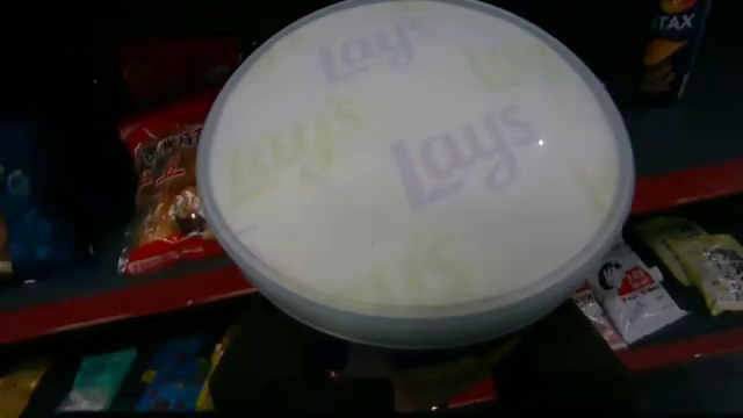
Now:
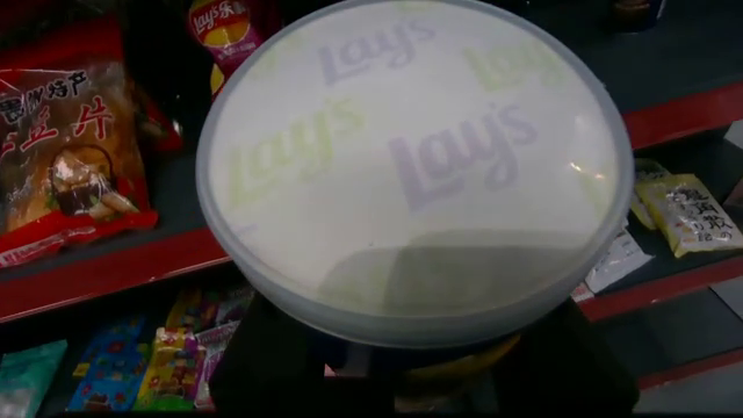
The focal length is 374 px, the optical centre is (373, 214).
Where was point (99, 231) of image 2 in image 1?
[205, 250]
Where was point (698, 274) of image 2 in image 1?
[738, 334]
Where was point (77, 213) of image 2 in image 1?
[192, 234]
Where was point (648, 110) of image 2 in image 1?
[665, 177]
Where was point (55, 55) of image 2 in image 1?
[185, 113]
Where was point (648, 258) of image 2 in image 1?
[683, 313]
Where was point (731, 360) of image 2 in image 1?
out of view
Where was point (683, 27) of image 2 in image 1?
[701, 106]
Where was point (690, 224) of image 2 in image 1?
[727, 283]
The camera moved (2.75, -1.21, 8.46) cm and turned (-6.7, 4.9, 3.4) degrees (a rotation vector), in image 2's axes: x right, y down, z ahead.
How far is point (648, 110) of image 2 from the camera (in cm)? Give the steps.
Match in image 1: (665, 177)
Lens distortion: small
Without the rotation = (665, 177) rotated by (6.7, -4.9, -3.4) degrees = (618, 120)
Disparity in x = 618 - 648 = -30 px
Pixels from centre = 618 - 373 = 245 px
Depth = (focal length * move right - pixels from centre * move ahead) / disparity = (374 * 2.75 - 245 * 8.46) / (-30) = (1028.5 - 2072.7) / (-30) = -1044.2 / (-30) = 34.8 cm
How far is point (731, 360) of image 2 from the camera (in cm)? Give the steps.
Match in image 1: out of view, so can't triangulate
Depth ≈ 93.9 cm
